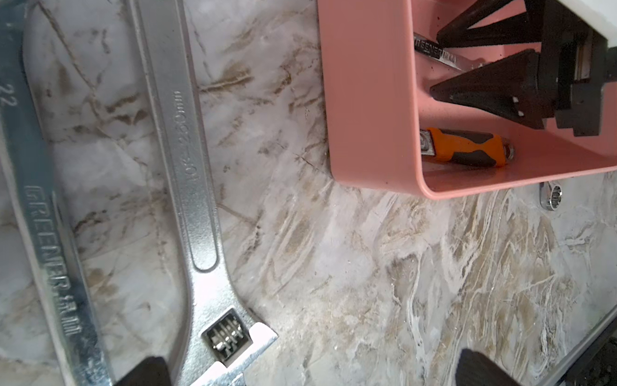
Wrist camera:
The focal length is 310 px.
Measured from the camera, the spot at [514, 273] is 12.5 inches away.
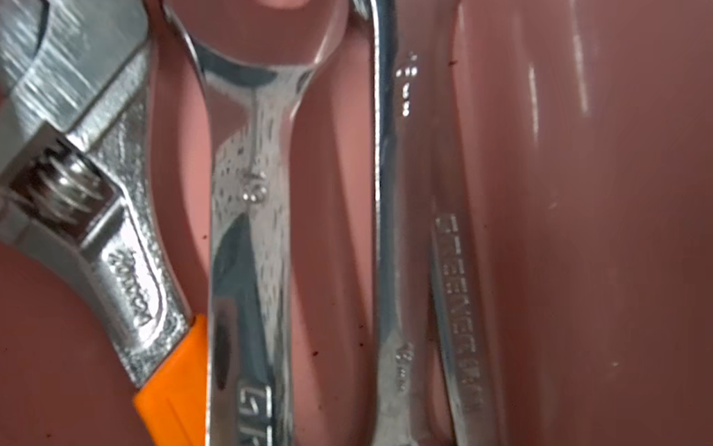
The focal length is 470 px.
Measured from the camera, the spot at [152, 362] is 3.7 inches away.
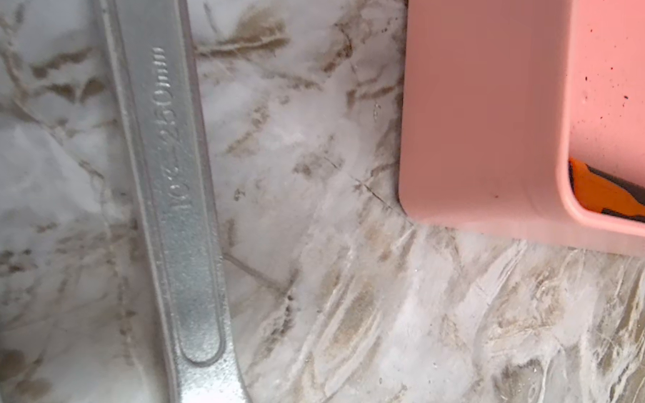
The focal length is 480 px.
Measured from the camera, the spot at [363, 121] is 7.5 inches away.
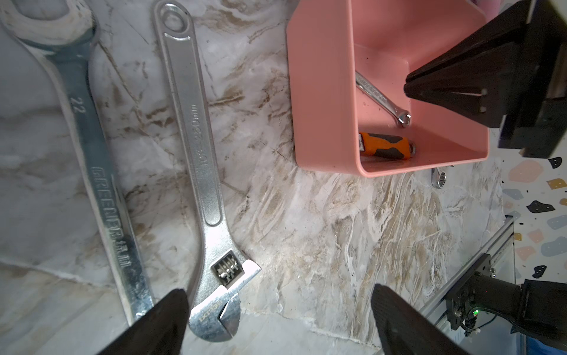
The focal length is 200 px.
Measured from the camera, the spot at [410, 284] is 12.3 inches away.
